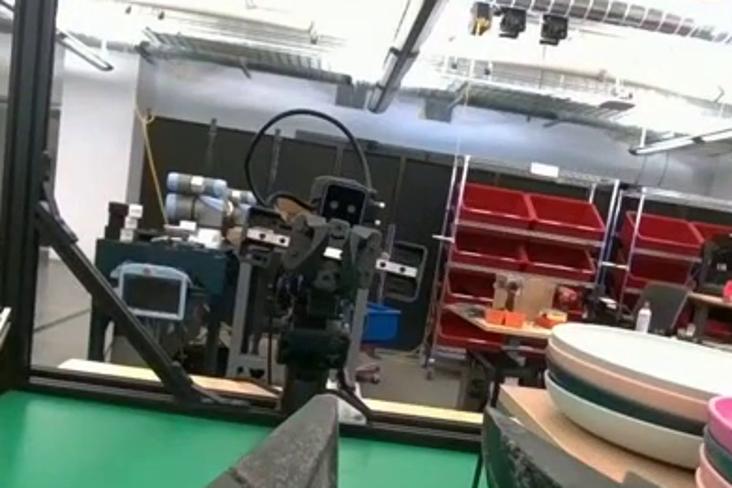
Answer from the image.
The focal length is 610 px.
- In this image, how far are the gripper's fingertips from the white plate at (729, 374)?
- Roughly 36.2 cm.
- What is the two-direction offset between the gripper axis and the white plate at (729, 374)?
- Right by 23.4 cm, down by 11.6 cm.
